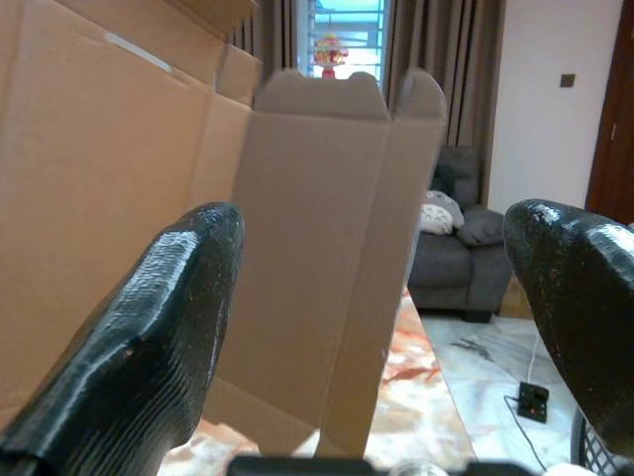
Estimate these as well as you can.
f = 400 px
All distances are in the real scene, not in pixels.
### Tell me the distance between point (581, 403) and point (352, 157). Use a full sentence.
The distance separating point (581, 403) and point (352, 157) is roughly 0.214 m.

### Give me the depth of point (62, 28). Use a full sentence.
Point (62, 28) is at a depth of 0.198 m.

### Point (138, 82) and point (253, 170): which is further from the camera? Use a full sentence.
Of point (138, 82) and point (253, 170), the one sitting further away is point (253, 170).

### I need to know: is point (352, 157) nearer the camera than point (191, 406) is?
nope

### Point (581, 403) is how far from the camera? Use a full sentence.
In this image, the depth of point (581, 403) is roughly 0.072 m.

### Is point (390, 414) less than 0.6 m from the camera?
yep

### how far away is point (191, 406) from point (62, 28)
Use a full sentence.
The segment joining point (62, 28) and point (191, 406) has a length of 0.209 m.

